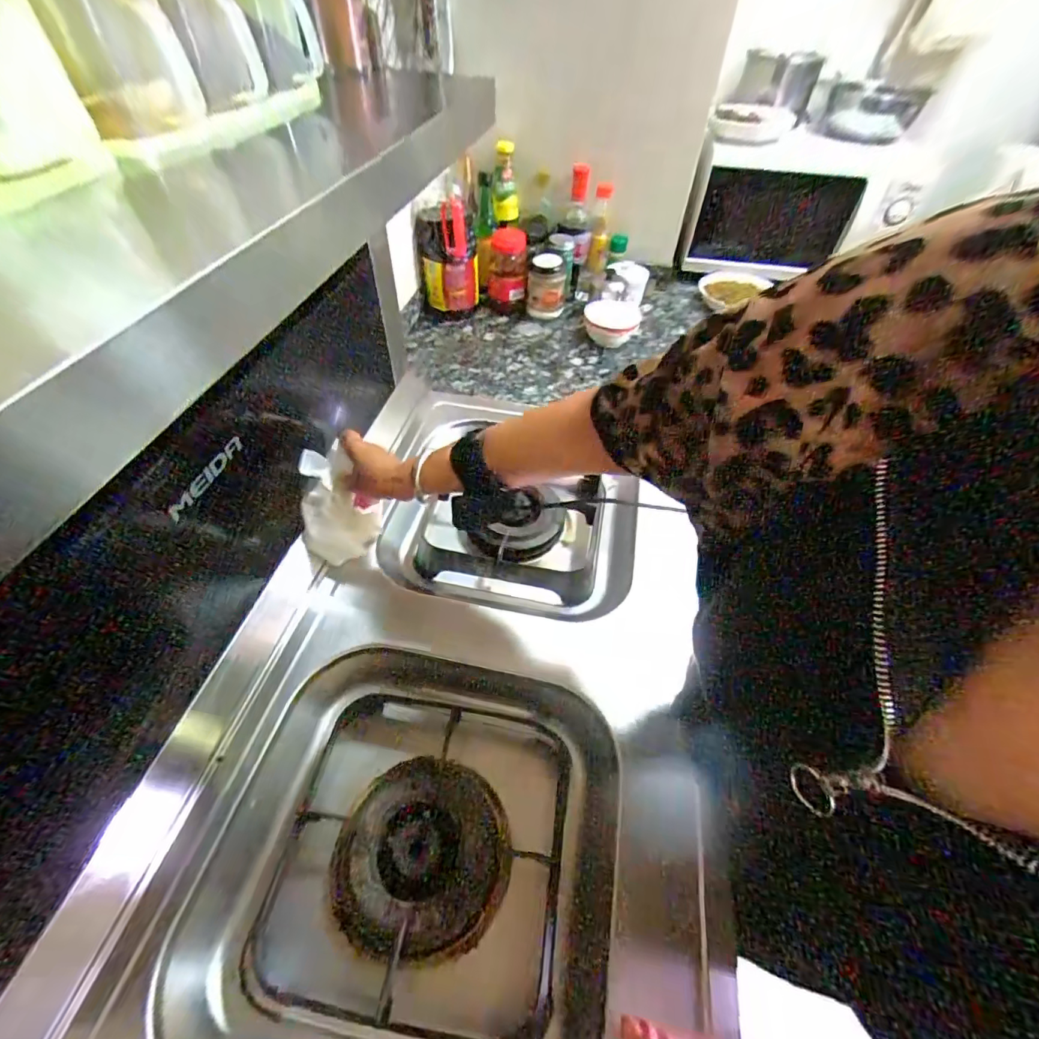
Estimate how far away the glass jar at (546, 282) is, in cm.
110.1
